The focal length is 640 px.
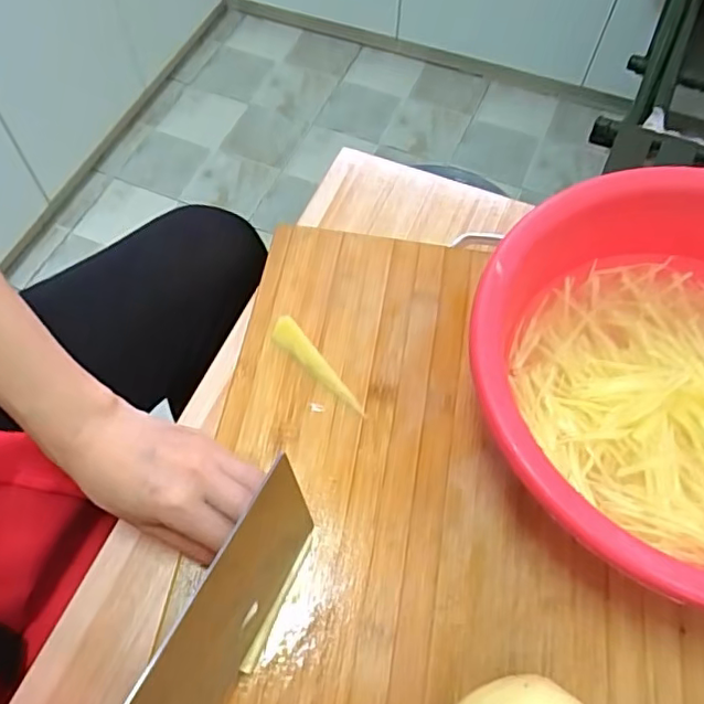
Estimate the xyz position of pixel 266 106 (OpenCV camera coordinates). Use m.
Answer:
(-0.193, -0.544, 1.419)

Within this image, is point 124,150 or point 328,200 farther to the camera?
point 124,150

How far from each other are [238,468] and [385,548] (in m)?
0.104

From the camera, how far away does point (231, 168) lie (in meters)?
1.269

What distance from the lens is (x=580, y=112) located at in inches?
55.53

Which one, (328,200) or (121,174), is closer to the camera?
(328,200)

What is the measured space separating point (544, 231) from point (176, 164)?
1.027 m

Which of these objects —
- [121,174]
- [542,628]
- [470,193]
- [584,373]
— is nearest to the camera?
[542,628]

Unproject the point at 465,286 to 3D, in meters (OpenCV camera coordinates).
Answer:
(0.082, -0.048, 0.478)

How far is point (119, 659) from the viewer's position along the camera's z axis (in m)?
0.367

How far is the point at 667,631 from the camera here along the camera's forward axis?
37.4 cm

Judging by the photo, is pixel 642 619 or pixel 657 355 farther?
pixel 657 355

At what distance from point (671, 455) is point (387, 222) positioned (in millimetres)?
294

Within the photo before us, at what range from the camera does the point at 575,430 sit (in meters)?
0.392

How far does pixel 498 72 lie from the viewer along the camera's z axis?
4.917ft

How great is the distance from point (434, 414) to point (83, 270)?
11.01 inches

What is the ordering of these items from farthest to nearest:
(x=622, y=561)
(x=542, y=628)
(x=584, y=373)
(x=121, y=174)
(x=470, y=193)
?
(x=121, y=174)
(x=470, y=193)
(x=584, y=373)
(x=542, y=628)
(x=622, y=561)

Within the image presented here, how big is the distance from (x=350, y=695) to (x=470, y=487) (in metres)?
0.142

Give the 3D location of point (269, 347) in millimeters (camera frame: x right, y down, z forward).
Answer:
(-59, -4, 448)

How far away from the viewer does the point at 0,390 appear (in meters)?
0.332

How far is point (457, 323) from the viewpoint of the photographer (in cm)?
46.4

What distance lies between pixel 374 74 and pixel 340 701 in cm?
140.9

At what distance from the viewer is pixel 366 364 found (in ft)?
1.459
